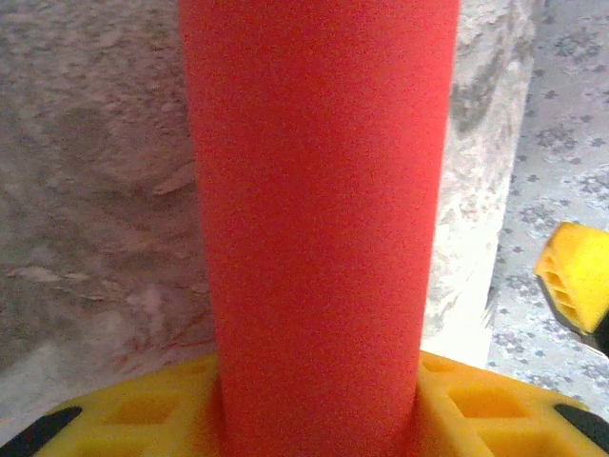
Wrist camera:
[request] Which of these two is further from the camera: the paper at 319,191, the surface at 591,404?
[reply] The surface at 591,404
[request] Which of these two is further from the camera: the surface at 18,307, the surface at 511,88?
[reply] The surface at 511,88
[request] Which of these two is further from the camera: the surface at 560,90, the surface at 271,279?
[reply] The surface at 560,90
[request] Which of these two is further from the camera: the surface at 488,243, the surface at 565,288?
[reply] The surface at 488,243
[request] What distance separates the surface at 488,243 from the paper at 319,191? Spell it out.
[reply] Forty-seven centimetres
